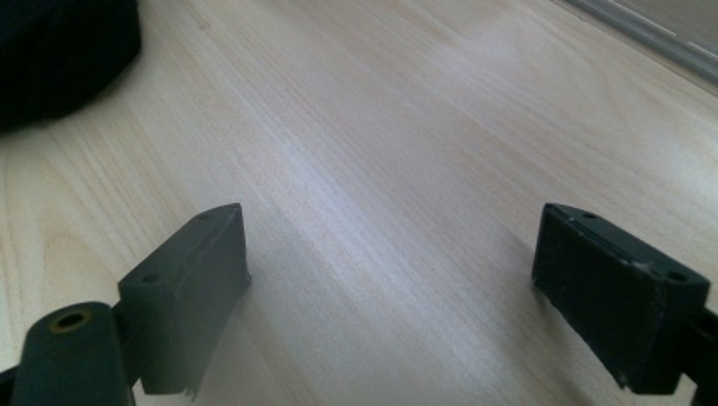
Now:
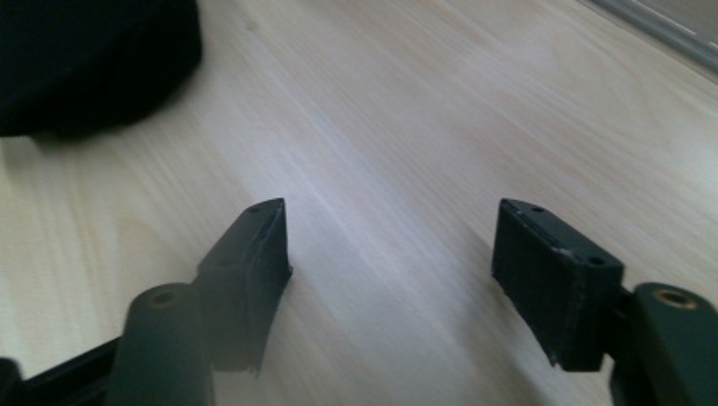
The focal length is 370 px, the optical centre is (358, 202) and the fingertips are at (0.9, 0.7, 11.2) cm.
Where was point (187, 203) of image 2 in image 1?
[122, 211]
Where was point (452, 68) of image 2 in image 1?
[411, 64]
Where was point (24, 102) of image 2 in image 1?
out of view
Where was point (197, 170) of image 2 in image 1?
[135, 174]
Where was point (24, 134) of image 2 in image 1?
out of view
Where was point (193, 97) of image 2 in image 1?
[134, 96]
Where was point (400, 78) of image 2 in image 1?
[356, 76]
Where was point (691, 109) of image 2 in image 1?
[655, 101]
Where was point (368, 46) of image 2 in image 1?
[324, 44]
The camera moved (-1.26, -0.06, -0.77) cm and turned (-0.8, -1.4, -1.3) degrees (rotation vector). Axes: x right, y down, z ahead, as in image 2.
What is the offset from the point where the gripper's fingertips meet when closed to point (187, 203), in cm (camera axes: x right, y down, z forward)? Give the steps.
Match in image 1: (122, 211)
Lens distortion: small
Corrected for the turn = (122, 211) rotated by (0.8, 1.4, 1.3) degrees = (134, 201)
Parallax in x = 134 − 187 = -53 px
Pixels from centre = 134 − 358 = -224 px
Depth = (focal length × move right − pixels from centre × move ahead) / parallax = (370 × (-1.26) − (-224) × (-0.77)) / (-53) = (-466.2 − 172.48) / (-53) = -638.68 / (-53) = 12.1 cm
Right of the camera = (x − centre x) × depth / focal length = (187 − 358) × 12.1 / 370 = -5.6 cm
Down from the camera = (y − centre y) × depth / focal length = (203 − 202) × 12.1 / 370 = 0.0 cm
Offset = (right, down, depth) − fingertips = (-5.6, 0.0, 12.1) − (0.9, 0.7, 11.2) = (-6.5, -0.7, 0.9) cm
Would closing now pinch that exact spot? no
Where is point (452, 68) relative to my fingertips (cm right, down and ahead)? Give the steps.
Match in image 1: (411, 64)
Lens distortion: small
Corrected for the turn = (411, 64) rotated by (0.8, 1.4, 1.3) degrees = (424, 59)
Parallax in x = 424 − 452 = -28 px
Pixels from centre = 424 − 358 = 66 px
Depth = (focal length × move right − pixels from centre × move ahead) / parallax = (370 × (-1.26) − 66 × (-0.77)) / (-28) = (-466.2 − (-50.82)) / (-28) = -415.38 / (-28) = 14.8 cm
Right of the camera = (x − centre x) × depth / focal length = (452 − 358) × 14.8 / 370 = 3.8 cm
Down from the camera = (y − centre y) × depth / focal length = (68 − 202) × 14.8 / 370 = -5.4 cm
Offset = (right, down, depth) − fingertips = (3.8, -5.4, 14.8) − (0.9, 0.7, 11.2) = (2.9, -6.1, 3.6) cm
Would closing now pinch that exact spot? no
